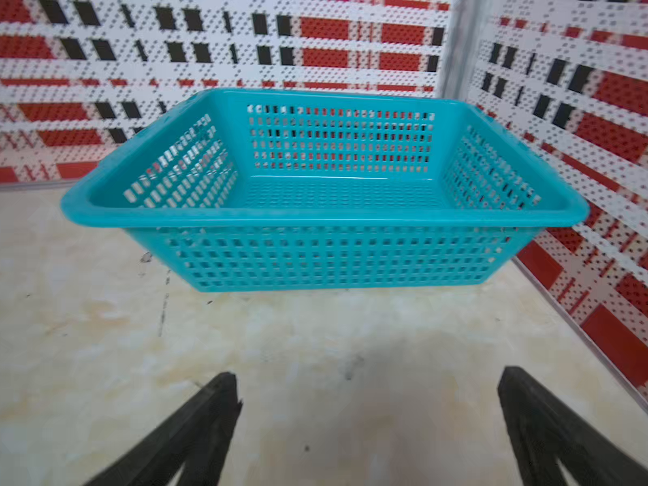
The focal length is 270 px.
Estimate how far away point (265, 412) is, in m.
0.185
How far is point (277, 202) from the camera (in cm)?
36.5
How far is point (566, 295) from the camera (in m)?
0.312
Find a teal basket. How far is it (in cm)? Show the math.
Location: (312, 218)
Edges: (65, 194), (564, 181)
Span in the image = √((564 - 65)² + (194 - 181)²) = 499 px
Real span ≈ 35.3 cm
Distance from the camera = focal length · real span / span in the image = 270 · 35.3 / 499 = 19.1 cm
